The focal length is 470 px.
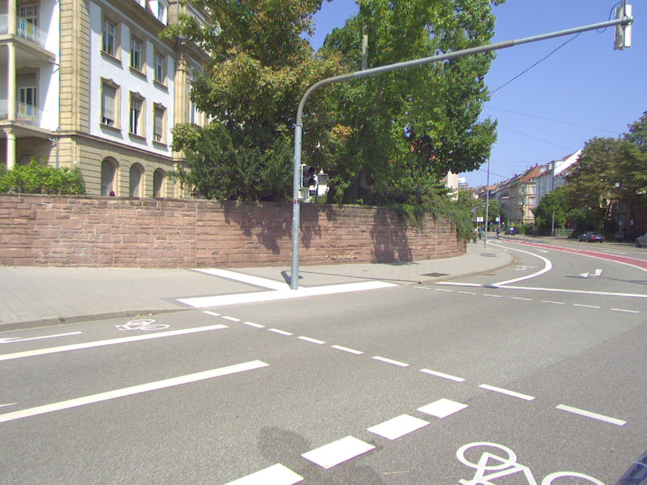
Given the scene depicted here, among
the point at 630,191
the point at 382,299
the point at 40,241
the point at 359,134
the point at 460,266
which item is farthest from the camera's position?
the point at 630,191

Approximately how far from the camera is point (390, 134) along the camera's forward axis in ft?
64.8

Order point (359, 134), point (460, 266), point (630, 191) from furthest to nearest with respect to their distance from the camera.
point (630, 191)
point (460, 266)
point (359, 134)

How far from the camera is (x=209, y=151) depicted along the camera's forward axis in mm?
15424

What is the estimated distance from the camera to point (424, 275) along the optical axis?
52.6 feet

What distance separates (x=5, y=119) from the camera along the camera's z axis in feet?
73.7

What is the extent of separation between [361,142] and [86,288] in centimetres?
1234

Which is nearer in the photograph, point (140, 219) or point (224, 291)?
point (224, 291)

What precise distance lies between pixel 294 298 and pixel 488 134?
89.0 ft

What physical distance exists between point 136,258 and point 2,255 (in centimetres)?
407

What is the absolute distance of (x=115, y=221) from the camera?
574 inches

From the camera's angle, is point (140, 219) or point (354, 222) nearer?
point (140, 219)

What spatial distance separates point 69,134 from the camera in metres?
25.0

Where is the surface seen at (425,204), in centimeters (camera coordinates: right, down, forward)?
(486, -177, 2293)

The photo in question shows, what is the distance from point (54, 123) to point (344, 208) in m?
18.3

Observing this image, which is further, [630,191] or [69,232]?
[630,191]

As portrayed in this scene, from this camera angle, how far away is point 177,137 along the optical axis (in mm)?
16996

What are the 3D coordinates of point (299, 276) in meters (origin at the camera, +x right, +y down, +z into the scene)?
(-0.77, 1.01, 14.48)

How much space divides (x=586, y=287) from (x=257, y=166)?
10.3 meters

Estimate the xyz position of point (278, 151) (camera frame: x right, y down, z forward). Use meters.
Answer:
(-1.52, -2.98, 15.65)

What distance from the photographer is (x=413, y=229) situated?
2215cm

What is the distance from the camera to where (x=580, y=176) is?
76.8 m

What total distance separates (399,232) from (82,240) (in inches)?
517
